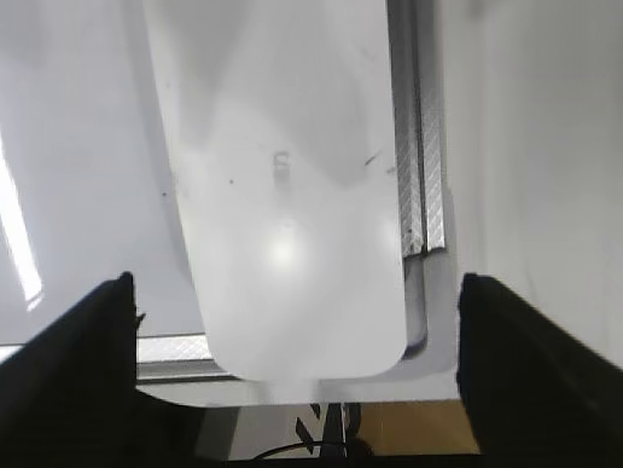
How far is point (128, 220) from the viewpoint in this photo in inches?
8.57

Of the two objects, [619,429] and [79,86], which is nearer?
[619,429]

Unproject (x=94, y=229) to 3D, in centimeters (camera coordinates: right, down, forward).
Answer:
(-8.1, -0.2, 22.0)

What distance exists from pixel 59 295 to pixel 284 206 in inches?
4.46

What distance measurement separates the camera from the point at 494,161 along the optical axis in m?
0.203

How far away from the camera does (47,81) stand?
7.79 inches

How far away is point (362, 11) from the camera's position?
15.6 cm

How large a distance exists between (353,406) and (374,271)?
0.109 meters

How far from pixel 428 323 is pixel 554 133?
3.05 inches

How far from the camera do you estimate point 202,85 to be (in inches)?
6.44

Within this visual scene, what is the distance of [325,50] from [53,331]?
0.102 meters

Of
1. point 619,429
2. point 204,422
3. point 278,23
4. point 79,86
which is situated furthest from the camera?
point 204,422

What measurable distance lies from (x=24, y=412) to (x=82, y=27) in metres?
0.150

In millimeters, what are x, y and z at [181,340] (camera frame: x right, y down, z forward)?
(-50, 41, 232)

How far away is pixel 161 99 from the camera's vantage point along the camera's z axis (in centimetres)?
16.6

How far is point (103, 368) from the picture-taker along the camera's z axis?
0.337 ft

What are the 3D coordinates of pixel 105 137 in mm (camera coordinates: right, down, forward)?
(-72, -34, 205)

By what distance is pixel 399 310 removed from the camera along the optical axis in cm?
18.6

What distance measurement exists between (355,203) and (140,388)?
0.438ft

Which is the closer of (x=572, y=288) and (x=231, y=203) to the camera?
(x=231, y=203)

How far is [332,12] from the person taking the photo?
0.157m

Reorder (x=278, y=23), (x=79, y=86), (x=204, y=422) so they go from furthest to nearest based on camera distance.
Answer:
1. (x=204, y=422)
2. (x=79, y=86)
3. (x=278, y=23)
